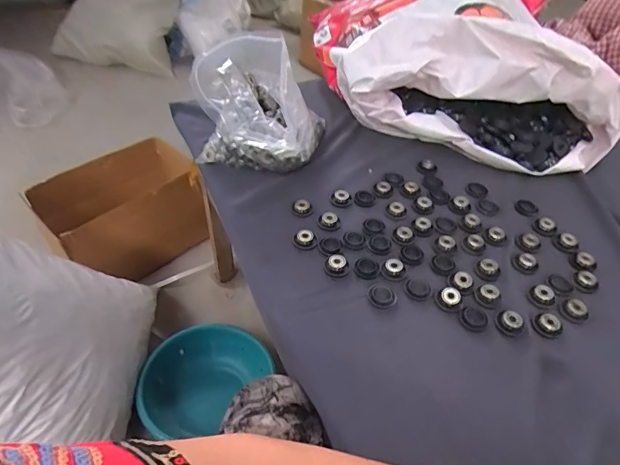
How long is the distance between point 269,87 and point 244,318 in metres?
0.579

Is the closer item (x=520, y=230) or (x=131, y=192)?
(x=520, y=230)

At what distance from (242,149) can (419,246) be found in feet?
0.990

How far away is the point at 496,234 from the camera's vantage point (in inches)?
23.49

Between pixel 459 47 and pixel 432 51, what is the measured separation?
0.041m

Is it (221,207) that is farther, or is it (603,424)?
(221,207)

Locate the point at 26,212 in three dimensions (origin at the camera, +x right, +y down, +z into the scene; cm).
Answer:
(-59.9, -4.3, 89.4)

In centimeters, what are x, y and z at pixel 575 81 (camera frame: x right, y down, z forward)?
(39.7, -22.6, 63.3)

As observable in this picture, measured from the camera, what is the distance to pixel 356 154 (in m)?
0.727

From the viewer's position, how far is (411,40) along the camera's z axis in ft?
2.191

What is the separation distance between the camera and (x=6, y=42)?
5.578ft

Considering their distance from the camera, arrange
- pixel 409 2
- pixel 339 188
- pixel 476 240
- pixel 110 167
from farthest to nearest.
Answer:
pixel 110 167 > pixel 409 2 > pixel 339 188 > pixel 476 240

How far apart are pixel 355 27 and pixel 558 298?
642 mm

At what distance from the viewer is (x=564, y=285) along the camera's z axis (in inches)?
21.33

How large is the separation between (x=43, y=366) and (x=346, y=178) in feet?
1.775

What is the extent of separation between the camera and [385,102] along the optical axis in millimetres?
721

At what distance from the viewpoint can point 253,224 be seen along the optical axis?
607 mm

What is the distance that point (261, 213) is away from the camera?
2.014 ft

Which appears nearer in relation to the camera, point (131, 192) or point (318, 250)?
point (318, 250)

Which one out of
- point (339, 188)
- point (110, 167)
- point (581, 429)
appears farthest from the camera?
point (110, 167)

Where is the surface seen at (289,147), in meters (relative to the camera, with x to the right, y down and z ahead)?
(-0.029, -0.122, 0.604)

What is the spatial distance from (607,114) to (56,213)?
1232 millimetres

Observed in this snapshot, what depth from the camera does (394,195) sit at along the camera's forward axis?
0.653m
